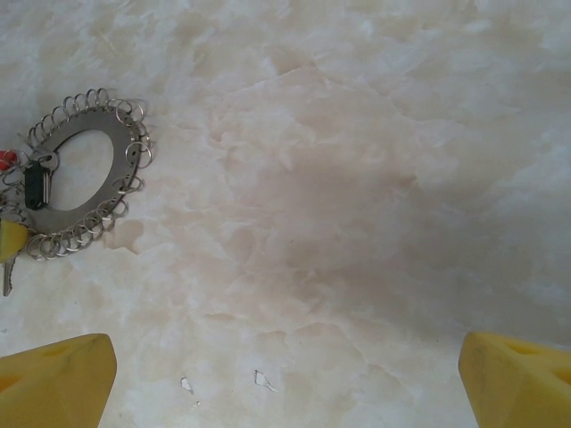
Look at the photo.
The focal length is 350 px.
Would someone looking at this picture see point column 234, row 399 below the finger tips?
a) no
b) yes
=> b
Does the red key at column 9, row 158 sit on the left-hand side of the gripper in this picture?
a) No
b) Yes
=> b
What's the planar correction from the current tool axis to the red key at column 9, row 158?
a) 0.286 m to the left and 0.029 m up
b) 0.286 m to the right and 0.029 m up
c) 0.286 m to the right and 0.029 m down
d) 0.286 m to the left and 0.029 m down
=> d
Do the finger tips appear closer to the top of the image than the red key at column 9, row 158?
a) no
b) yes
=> a
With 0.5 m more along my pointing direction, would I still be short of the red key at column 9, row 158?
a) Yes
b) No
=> b
